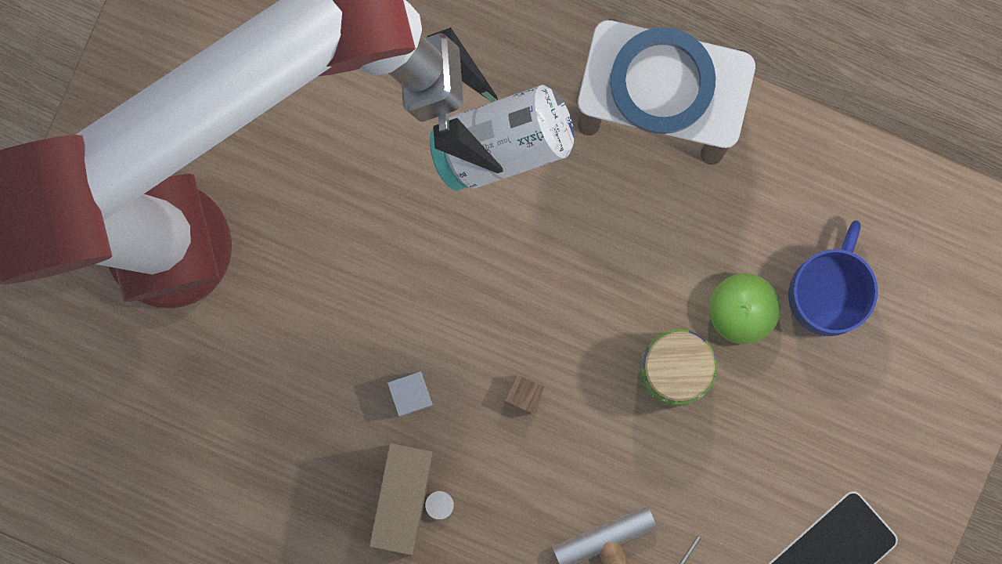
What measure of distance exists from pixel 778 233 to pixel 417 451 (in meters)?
0.457

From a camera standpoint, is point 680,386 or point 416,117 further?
point 680,386

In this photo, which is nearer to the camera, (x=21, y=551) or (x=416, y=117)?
(x=416, y=117)

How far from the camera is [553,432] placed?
14.348ft

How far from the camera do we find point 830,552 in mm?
4359

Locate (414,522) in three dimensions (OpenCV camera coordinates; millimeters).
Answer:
(-90, 250, 4276)

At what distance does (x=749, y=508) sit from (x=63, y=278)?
0.770 metres

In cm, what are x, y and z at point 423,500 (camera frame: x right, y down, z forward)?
(-8.1, 23.1, 433.7)

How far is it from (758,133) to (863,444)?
34.9 centimetres

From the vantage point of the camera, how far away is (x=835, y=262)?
4378 mm

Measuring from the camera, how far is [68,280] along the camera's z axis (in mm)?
4381

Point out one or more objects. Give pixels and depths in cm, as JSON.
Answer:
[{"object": "mug", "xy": [834, 289], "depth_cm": 437.7}]

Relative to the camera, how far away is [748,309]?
431.1 cm

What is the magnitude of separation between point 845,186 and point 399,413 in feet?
1.754

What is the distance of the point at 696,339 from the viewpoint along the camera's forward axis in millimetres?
4274

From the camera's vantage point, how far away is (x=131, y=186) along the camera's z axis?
364.5 cm

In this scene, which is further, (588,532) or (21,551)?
(21,551)

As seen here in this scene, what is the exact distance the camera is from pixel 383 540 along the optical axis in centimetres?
427.5
